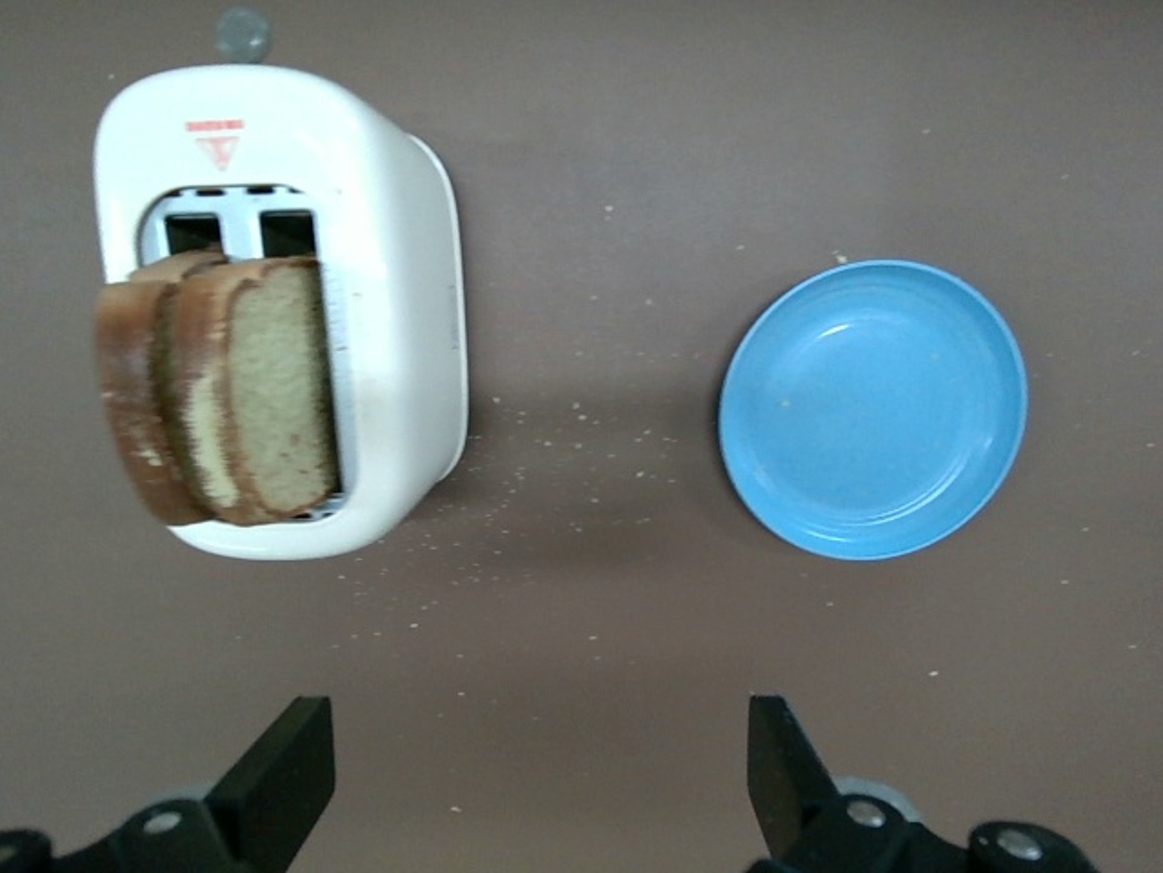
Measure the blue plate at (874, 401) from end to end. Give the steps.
True size ≈ 19.8 cm
Edge pixels: (720, 410), (1025, 410)
Size in pixels = 1025 − 720 = 305 px
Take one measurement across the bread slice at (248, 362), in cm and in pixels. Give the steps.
True size ≈ 9.9 cm
Edge pixels: (239, 263), (263, 522)
Size in pixels = √((263 − 239)² + (522 − 263)²) = 260 px
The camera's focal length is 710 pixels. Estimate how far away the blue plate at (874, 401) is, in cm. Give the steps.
Depth = focal length × true size ÷ size in pixels = 710 × 19.8 ÷ 305 = 46.1 cm
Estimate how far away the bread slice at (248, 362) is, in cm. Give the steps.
Depth = focal length × true size ÷ size in pixels = 710 × 9.9 ÷ 260 = 27.0 cm
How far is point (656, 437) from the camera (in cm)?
48.6
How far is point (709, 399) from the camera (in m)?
0.480
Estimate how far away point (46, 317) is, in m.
0.468
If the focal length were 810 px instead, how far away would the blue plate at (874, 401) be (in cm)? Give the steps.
Depth = focal length × true size ÷ size in pixels = 810 × 19.8 ÷ 305 = 52.6 cm
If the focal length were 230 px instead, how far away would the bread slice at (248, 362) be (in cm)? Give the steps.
Depth = focal length × true size ÷ size in pixels = 230 × 9.9 ÷ 260 = 8.8 cm
